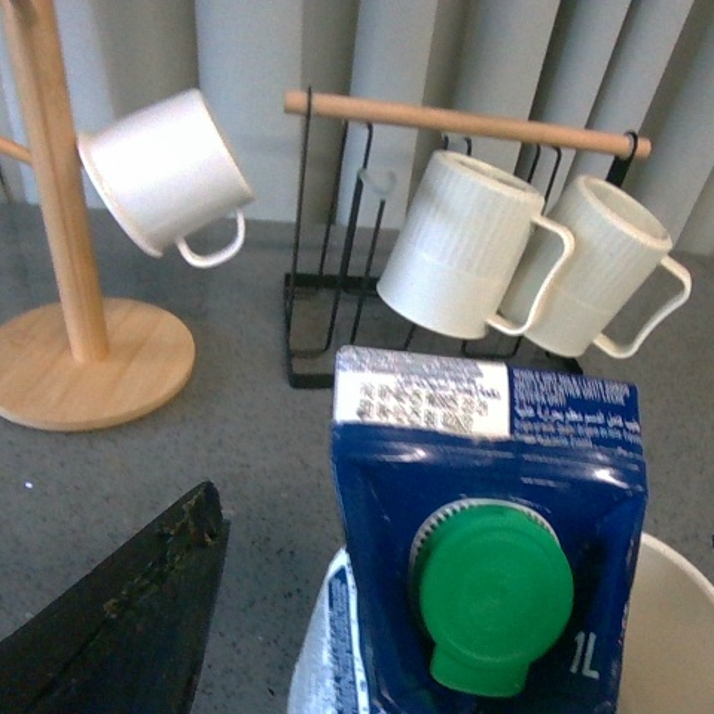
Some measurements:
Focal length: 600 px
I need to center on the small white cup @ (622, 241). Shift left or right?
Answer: I'm going with right.
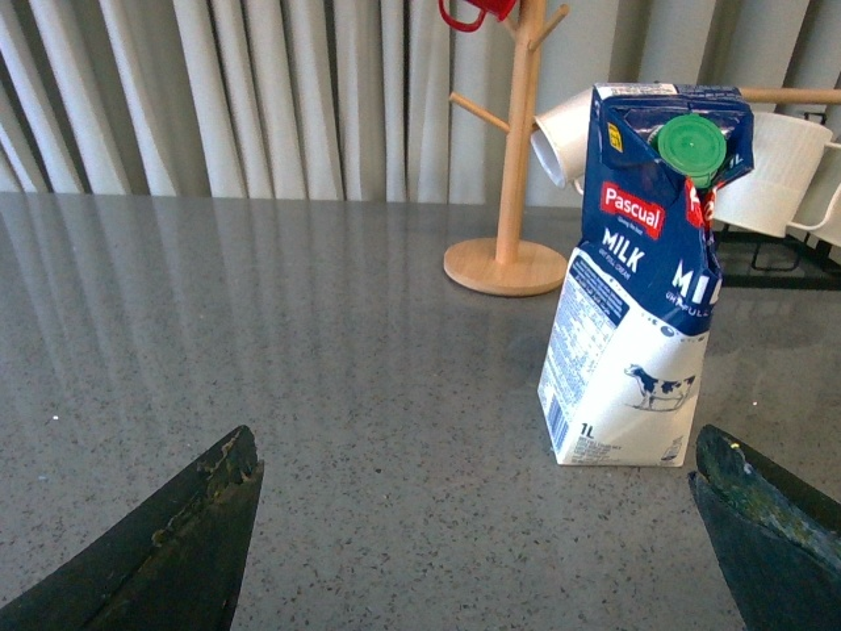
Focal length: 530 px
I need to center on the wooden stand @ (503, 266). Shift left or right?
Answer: I'm going with right.
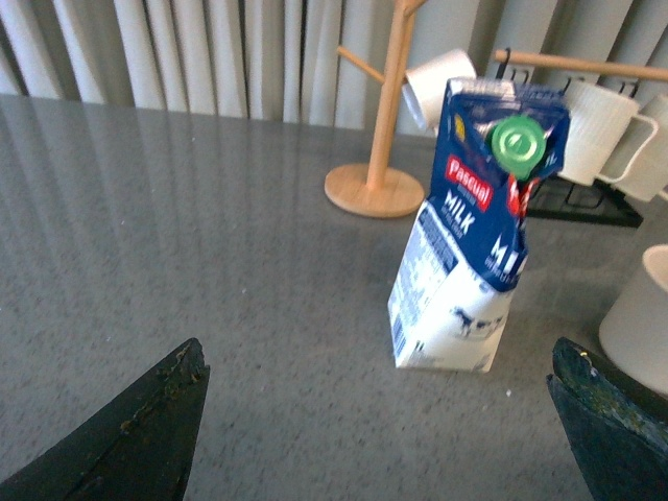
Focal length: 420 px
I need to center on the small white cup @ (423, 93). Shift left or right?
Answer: I'm going with right.
